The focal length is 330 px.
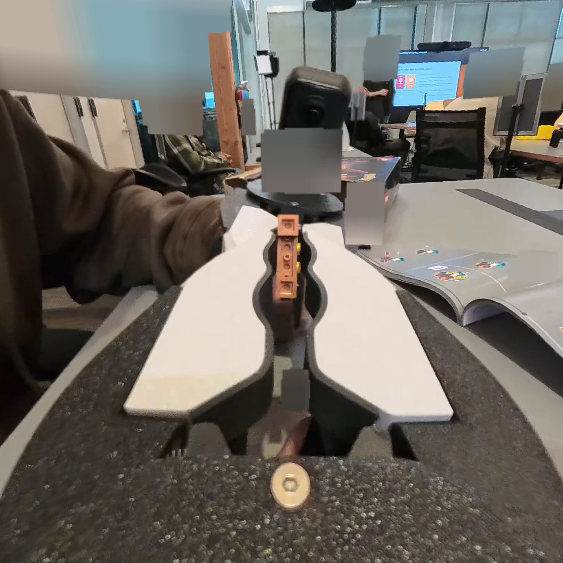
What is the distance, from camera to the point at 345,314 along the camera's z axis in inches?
3.46

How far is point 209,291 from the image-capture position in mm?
94

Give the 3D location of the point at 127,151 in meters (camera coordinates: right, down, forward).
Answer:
(-1.737, -1.503, 3.658)

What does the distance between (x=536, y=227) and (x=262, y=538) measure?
58.9 centimetres

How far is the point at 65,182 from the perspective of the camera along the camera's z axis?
31.9 cm

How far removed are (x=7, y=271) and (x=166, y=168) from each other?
0.326m

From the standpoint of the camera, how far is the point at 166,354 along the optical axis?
0.252ft

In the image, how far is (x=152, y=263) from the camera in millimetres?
341

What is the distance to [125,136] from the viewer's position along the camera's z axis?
11.824 feet

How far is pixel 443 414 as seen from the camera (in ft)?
0.216

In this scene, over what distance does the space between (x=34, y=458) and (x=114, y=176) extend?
0.354 metres

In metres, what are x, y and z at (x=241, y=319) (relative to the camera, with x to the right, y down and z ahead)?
(-0.010, 0.009, 0.086)

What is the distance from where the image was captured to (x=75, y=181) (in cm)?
32.9

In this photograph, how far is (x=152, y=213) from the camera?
33.5cm

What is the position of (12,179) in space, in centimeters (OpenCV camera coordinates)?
(-23.0, -9.0, 28.2)

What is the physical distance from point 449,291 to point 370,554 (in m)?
0.285
